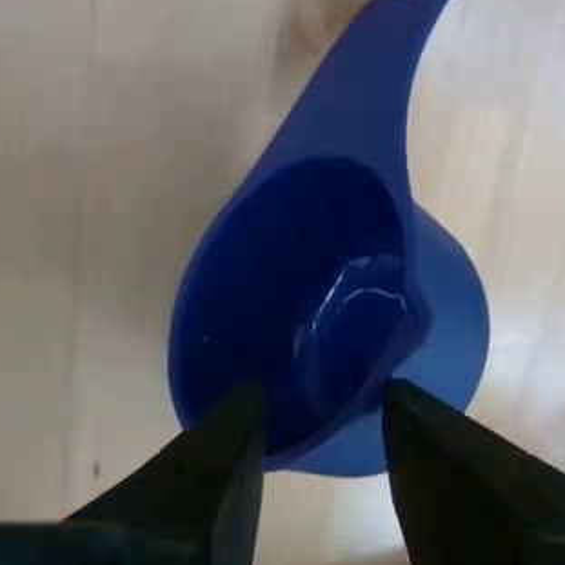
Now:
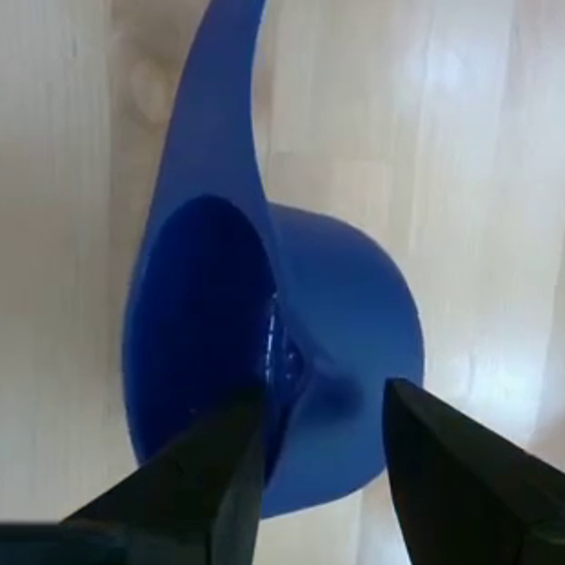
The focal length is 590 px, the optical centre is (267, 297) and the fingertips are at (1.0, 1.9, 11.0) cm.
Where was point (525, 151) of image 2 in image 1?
out of view
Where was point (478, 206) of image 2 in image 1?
out of view
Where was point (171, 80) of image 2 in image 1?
[335, 21]
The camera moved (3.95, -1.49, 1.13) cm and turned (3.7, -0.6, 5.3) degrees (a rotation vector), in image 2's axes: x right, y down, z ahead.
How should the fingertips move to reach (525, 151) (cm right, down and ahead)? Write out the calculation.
Same point in image 1: out of view, so can't triangulate
Estimated depth: about 22.1 cm
Right of the camera = (x - centre x) * depth / focal length = (525 - 267) * 22.1 / 590 = 9.7 cm
Down from the camera = (y - centre y) * depth / focal length = (151 - 297) * 22.1 / 590 = -5.5 cm
Offset = (right, down, depth) - fingertips = (9.7, -5.5, 22.1) - (1.0, 1.9, 11.0) = (8.7, -7.4, 11.1) cm
If I closed now, would that point be between the fingertips? no
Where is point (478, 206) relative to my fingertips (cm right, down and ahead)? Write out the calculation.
Same point in image 1: out of view, so can't triangulate
Estimated depth: about 22.0 cm
Right of the camera = (x - centre x) * depth / focal length = (478 - 267) * 22.0 / 590 = 7.9 cm
Down from the camera = (y - centre y) * depth / focal length = (206 - 297) * 22.0 / 590 = -3.4 cm
Offset = (right, down, depth) - fingertips = (7.9, -3.4, 22.0) - (1.0, 1.9, 11.0) = (6.9, -5.3, 11.0) cm
If I closed now, would that point be between the fingertips? no
